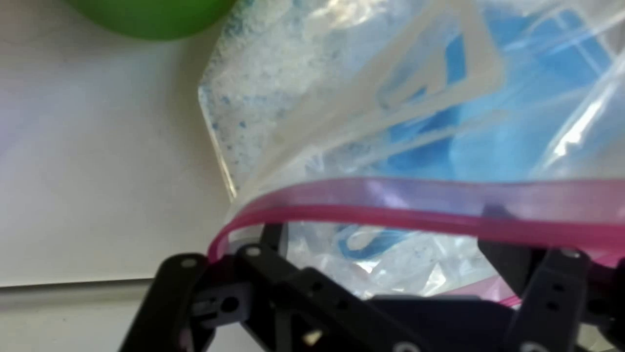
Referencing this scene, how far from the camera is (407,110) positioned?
174mm

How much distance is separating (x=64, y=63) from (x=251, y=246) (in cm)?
9.8

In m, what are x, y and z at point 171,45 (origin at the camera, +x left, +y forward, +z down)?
(0.058, 0.145, -0.053)

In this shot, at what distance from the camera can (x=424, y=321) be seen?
0.283ft

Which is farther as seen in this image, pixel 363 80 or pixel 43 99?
pixel 363 80

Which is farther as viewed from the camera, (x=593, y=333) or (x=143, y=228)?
(x=593, y=333)

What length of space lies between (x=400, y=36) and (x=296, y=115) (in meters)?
0.063

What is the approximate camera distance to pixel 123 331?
0.155m

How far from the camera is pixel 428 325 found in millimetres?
85

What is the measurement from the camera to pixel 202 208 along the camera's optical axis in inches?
6.32

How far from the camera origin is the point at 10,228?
135 mm

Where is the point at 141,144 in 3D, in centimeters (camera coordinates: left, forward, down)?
(7.1, 14.7, -1.3)

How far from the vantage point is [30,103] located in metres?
0.131

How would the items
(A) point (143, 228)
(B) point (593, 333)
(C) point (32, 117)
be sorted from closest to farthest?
(C) point (32, 117), (A) point (143, 228), (B) point (593, 333)

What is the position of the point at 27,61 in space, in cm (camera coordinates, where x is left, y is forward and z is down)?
(10.3, 12.9, -4.1)

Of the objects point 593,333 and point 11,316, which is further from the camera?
point 593,333

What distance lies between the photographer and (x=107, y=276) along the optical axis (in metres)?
0.150

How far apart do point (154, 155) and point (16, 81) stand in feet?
0.170

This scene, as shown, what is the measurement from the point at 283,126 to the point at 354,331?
111 millimetres

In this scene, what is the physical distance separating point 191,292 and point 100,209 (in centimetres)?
7.6

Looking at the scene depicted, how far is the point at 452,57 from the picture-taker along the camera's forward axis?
178mm

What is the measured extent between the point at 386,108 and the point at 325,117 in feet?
0.099

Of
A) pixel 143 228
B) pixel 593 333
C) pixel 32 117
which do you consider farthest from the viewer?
pixel 593 333
